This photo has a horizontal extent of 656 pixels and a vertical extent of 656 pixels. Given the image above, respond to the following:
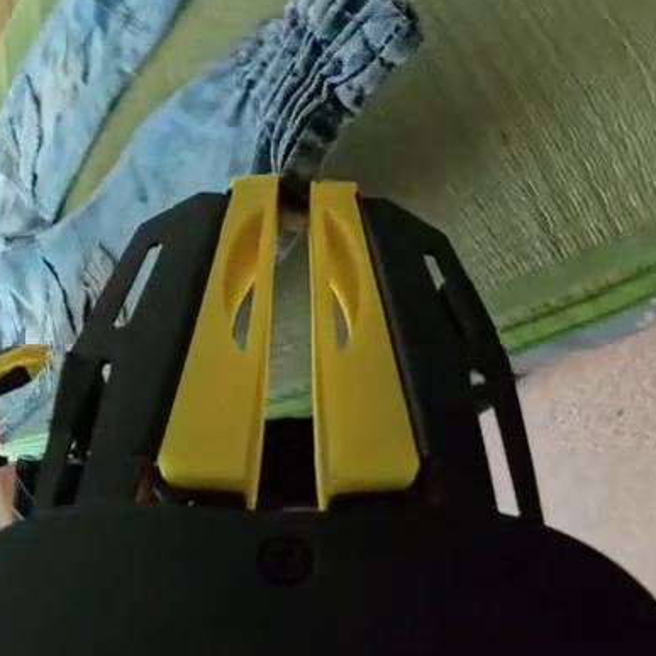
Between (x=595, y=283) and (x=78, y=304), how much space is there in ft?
1.690

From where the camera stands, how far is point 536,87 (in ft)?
0.680

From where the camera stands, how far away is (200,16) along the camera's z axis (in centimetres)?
33.9

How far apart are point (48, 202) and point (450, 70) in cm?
55.8

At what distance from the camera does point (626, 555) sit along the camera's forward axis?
781 millimetres

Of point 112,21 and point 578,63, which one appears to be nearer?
point 578,63

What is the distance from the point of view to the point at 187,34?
0.353 meters

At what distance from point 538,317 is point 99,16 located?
1.823ft

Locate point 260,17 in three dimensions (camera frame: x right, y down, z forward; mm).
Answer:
(-49, -226, 299)

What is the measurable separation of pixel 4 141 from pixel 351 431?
2.789 feet

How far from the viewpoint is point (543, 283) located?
228 millimetres

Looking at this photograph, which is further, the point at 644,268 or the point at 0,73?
the point at 0,73

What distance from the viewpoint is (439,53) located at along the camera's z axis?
9.13 inches

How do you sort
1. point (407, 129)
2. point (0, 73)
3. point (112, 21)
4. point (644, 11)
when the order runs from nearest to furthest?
point (644, 11)
point (407, 129)
point (112, 21)
point (0, 73)

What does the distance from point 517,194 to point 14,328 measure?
0.740 meters

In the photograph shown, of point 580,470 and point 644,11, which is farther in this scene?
point 580,470

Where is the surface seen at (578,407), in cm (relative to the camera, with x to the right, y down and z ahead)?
(42.9, 15.5, 78.1)

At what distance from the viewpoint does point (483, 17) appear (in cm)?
21.2

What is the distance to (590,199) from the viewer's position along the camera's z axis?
20.6cm

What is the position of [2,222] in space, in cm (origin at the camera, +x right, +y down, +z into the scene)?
(-52.8, -14.3, 65.3)

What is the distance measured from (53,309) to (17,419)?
0.770 feet

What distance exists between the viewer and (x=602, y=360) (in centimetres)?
74.0

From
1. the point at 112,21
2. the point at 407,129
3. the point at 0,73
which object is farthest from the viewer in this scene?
the point at 0,73
